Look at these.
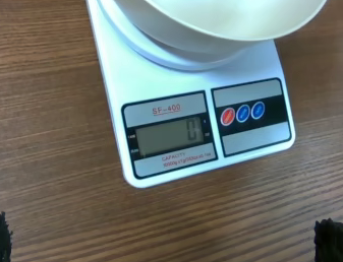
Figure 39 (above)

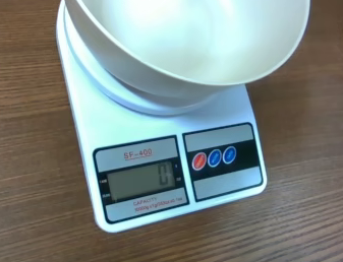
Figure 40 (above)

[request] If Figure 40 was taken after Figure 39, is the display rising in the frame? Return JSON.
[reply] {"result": "no"}
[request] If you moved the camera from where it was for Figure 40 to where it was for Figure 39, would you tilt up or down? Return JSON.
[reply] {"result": "down"}
